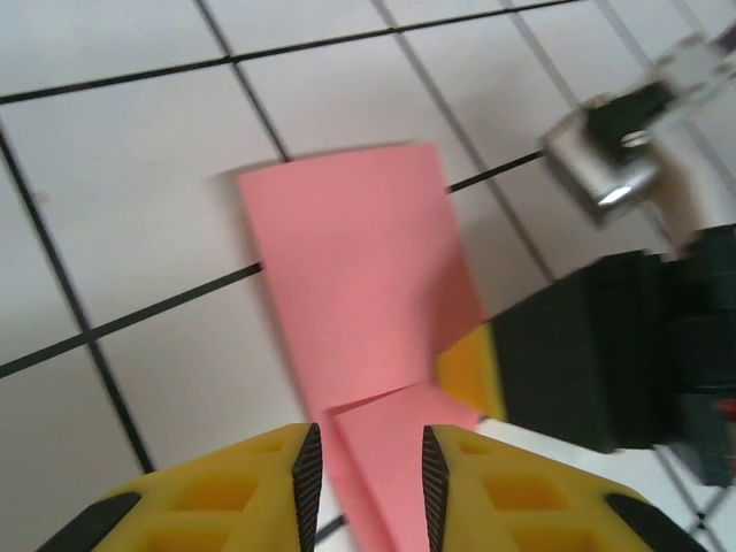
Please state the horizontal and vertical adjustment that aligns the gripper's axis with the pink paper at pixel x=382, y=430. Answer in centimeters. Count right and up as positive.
[0.5, -6.2]
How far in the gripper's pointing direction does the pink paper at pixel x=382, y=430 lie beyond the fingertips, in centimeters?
6.6
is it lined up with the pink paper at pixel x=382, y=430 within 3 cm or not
no
